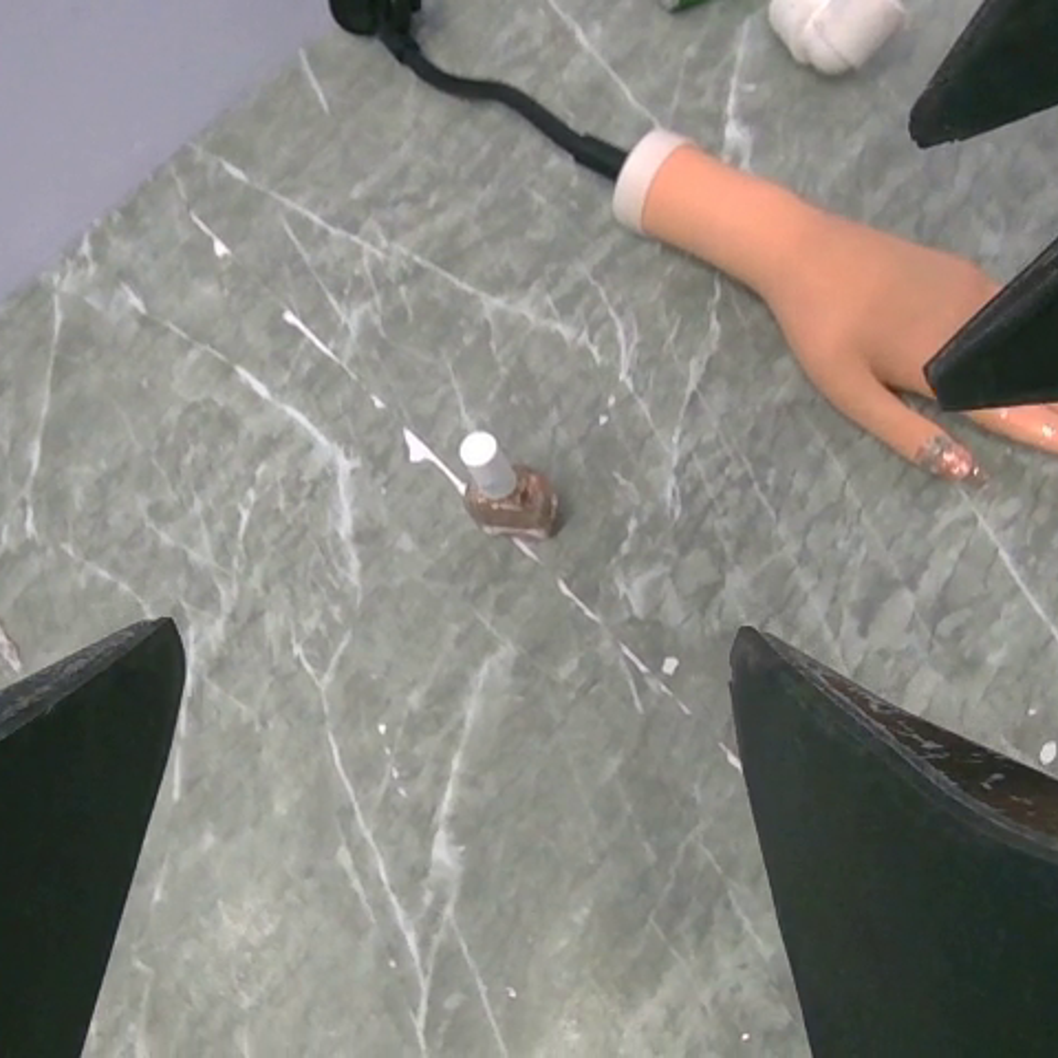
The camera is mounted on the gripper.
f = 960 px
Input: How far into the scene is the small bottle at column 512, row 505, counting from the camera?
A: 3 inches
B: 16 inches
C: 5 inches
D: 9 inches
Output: B
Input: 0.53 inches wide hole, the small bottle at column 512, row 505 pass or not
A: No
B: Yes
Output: A
